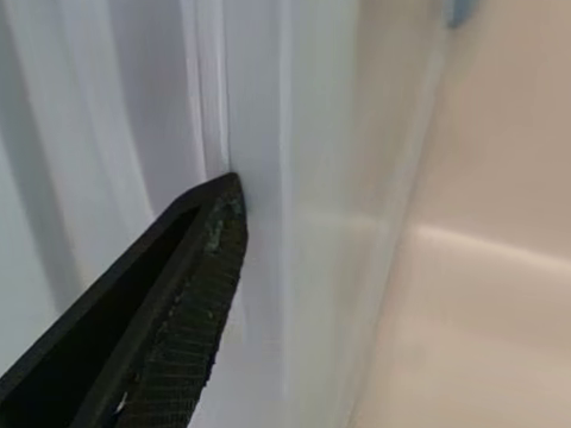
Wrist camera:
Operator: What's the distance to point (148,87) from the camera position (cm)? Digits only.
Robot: 12.8
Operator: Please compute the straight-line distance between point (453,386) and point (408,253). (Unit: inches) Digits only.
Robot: 3.4
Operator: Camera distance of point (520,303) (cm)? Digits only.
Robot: 38.5
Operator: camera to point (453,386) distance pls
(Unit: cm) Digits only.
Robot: 34.6
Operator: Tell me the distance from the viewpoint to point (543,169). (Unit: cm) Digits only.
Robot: 46.9
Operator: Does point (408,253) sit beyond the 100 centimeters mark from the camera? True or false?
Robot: False.
